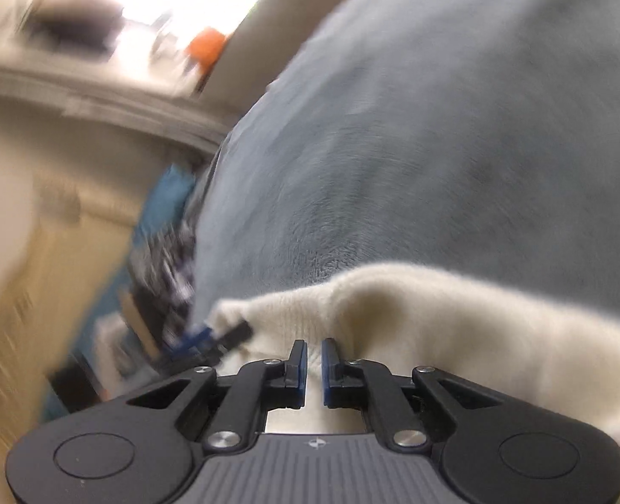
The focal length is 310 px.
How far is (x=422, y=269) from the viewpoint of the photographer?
0.395 feet

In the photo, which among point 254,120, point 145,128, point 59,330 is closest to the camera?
point 254,120

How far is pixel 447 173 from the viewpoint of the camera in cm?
12.8

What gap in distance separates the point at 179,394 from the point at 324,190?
0.169 m

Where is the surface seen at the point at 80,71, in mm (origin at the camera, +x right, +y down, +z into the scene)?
(-1138, -920, 1093)

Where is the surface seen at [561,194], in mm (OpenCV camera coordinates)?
(83, -21, 80)

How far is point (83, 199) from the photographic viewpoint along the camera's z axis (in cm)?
125.3

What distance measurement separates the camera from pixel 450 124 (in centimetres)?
13.2

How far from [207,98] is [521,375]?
1.698 m

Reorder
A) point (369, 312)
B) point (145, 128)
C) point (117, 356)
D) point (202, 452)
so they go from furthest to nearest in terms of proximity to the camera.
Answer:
point (145, 128) → point (117, 356) → point (369, 312) → point (202, 452)

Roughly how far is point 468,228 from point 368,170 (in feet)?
0.275

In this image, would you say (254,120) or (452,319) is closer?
(452,319)

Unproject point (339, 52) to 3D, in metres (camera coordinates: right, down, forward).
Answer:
(0.030, -0.212, 0.290)

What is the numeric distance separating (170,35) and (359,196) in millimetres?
2362

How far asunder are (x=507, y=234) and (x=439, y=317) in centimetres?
3.8

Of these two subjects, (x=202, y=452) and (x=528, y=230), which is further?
(x=528, y=230)

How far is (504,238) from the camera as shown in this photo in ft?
0.317

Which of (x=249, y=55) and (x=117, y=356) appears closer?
(x=117, y=356)

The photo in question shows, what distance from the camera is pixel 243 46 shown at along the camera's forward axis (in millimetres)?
1155

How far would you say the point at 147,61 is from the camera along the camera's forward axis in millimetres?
1515

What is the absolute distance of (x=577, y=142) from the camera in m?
0.077

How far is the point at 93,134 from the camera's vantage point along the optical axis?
1346mm

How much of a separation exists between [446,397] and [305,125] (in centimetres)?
27.7
